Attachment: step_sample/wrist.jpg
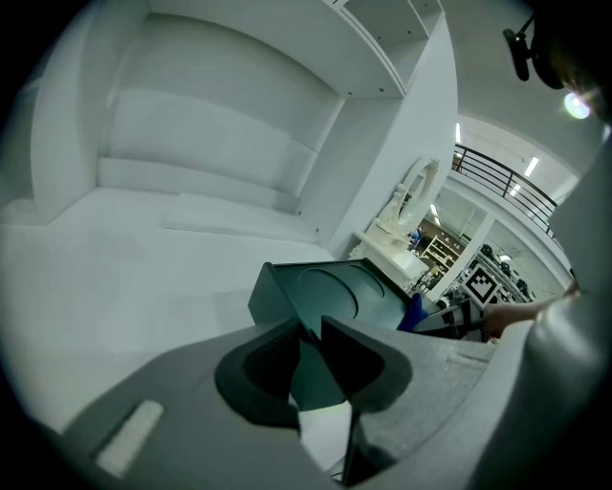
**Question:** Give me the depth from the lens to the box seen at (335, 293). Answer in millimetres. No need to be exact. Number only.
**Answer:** 180

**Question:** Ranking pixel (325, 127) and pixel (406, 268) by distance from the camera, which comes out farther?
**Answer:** pixel (406, 268)

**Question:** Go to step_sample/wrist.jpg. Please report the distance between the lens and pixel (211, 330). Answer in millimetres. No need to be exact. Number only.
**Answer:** 134

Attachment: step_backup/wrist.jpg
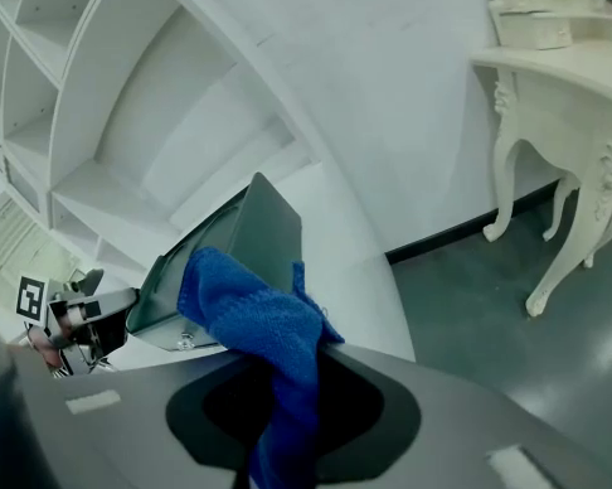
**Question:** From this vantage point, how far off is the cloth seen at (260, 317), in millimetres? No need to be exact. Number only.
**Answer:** 85

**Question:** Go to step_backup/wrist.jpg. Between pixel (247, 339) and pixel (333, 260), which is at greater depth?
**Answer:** pixel (333, 260)

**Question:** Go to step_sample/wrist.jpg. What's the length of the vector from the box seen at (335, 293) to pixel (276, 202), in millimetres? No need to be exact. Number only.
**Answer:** 432

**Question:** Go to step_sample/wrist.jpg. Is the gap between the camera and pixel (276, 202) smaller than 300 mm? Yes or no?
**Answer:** no

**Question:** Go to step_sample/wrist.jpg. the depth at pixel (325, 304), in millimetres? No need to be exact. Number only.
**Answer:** 158

